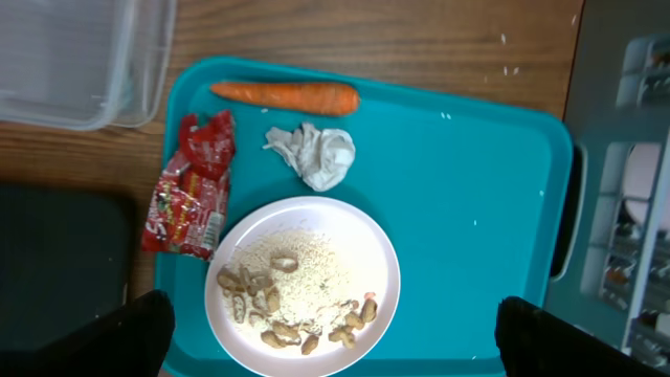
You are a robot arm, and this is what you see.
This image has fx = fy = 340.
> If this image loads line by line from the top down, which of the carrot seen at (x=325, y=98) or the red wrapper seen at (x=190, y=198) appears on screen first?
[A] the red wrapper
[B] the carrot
B
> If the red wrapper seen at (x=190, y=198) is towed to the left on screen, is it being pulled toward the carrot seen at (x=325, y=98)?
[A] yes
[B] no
B
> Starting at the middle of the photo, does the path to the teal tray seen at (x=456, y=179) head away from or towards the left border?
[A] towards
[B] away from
B
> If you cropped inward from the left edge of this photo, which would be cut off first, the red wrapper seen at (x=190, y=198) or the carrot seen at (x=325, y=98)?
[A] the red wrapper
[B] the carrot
A
